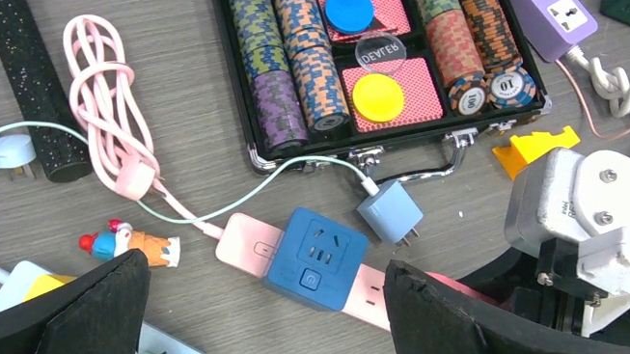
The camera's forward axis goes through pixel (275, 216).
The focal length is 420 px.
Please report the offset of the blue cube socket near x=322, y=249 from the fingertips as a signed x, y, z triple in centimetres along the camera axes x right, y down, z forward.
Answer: (3.6, 0.4, 14.7)
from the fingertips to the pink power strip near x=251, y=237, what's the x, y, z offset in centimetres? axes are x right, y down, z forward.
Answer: (-1.8, -0.1, 20.4)
